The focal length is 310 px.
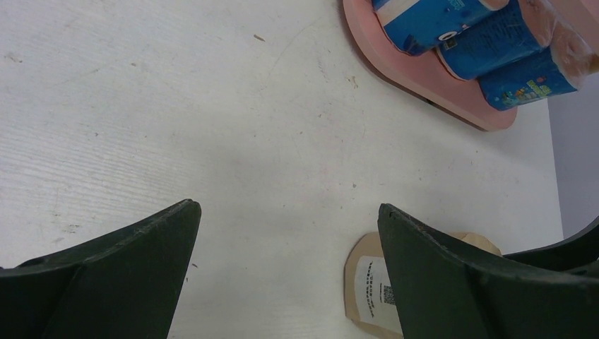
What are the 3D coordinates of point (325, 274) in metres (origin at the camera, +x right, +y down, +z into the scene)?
(0.028, 0.100, 0.302)

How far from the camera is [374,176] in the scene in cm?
36.1

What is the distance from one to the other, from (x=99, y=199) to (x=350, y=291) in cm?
23.2

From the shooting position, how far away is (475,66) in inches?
16.06

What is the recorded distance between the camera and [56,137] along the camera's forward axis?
20.7 cm

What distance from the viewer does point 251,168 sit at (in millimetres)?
279

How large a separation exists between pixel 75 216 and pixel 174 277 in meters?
0.132

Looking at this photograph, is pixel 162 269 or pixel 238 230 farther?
pixel 238 230

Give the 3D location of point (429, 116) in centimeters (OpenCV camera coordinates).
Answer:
(19.1, -8.2, 44.0)

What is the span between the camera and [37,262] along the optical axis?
7.9 cm

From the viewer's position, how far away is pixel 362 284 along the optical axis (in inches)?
11.37

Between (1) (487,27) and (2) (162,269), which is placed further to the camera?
(1) (487,27)

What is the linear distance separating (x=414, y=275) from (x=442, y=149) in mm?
388

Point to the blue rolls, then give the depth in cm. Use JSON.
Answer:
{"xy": [494, 42], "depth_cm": 36.9}

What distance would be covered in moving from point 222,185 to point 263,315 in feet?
0.385

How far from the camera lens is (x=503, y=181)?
524 millimetres

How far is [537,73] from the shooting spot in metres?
0.411

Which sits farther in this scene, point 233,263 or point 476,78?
point 476,78
